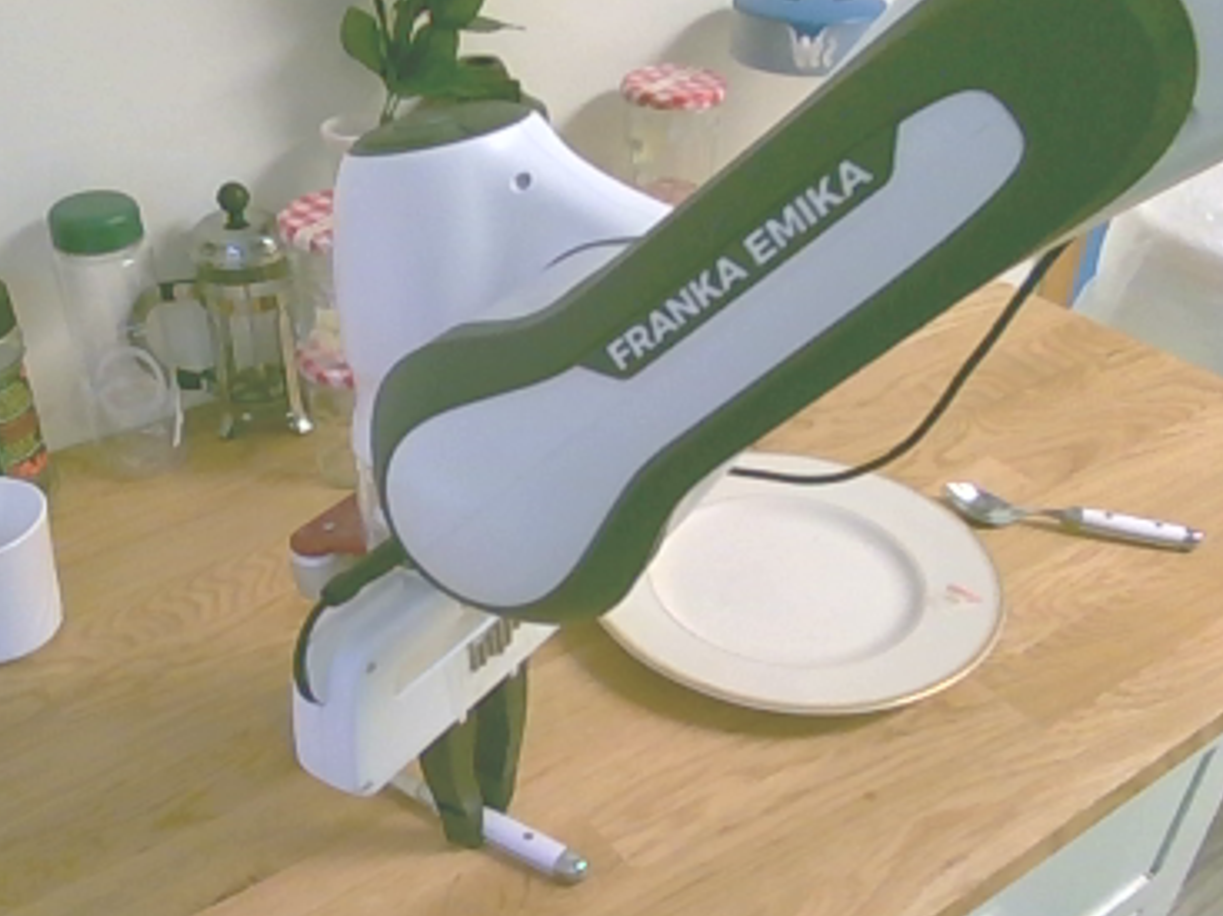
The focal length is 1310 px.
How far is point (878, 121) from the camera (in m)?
0.300
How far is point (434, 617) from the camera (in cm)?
53.6
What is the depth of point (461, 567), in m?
0.394
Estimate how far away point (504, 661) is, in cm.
59.4
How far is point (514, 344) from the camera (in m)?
0.366
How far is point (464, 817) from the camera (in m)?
0.628
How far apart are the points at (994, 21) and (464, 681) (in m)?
0.356
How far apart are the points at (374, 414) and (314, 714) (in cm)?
12.2
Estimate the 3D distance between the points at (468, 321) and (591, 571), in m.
0.131
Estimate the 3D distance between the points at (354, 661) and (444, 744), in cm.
10.4
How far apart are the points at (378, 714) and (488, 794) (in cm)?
15.6
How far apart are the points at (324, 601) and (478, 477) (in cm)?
14.4
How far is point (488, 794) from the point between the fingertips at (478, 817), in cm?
1.3
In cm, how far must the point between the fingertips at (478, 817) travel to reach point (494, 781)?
2.1
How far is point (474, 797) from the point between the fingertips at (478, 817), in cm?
3.7
